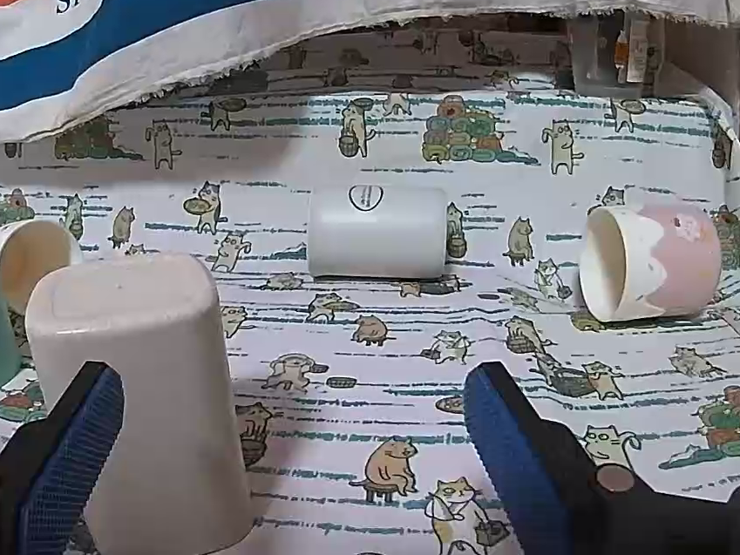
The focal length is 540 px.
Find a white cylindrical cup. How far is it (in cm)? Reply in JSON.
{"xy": [376, 230], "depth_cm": 41.3}
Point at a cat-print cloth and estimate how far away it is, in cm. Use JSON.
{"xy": [688, 474], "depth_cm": 17.9}
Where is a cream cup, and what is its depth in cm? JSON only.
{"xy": [143, 409], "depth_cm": 15.4}
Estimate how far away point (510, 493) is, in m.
0.083
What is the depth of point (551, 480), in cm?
7.2
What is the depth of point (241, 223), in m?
0.524
